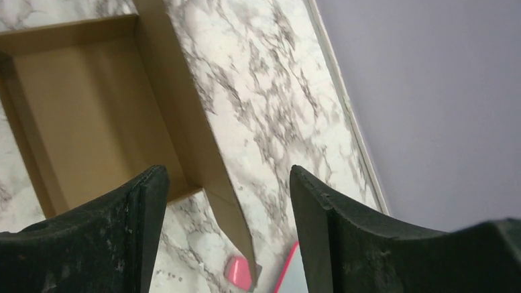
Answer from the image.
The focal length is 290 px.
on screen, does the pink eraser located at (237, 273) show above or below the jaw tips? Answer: below
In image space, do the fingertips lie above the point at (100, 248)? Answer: yes
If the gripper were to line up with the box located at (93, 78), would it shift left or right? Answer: left
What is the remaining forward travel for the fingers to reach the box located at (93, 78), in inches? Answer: 9.8in
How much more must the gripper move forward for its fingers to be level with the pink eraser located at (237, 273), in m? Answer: 0.042m
